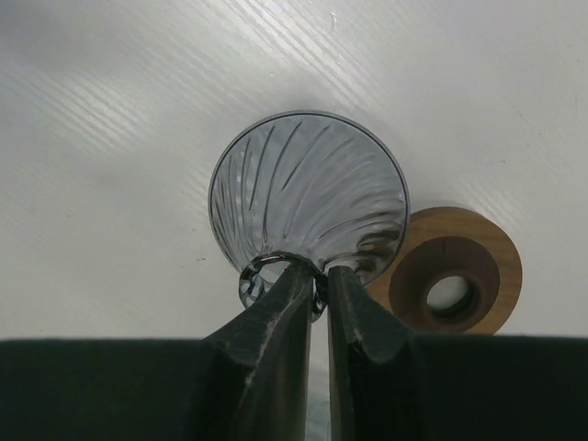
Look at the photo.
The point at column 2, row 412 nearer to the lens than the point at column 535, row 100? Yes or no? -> Yes.
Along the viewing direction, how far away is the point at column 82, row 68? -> From the viewpoint of this photo, the point at column 82, row 68 is 21.3cm away.
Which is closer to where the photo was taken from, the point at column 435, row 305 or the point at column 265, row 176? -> Of the two, the point at column 435, row 305 and the point at column 265, row 176, the one nearest the camera is the point at column 265, row 176.
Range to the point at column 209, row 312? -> The distance from the camera to the point at column 209, row 312 comes out to 25.9cm.
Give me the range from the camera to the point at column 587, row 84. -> Looking through the camera, the point at column 587, row 84 is about 21.0cm away.
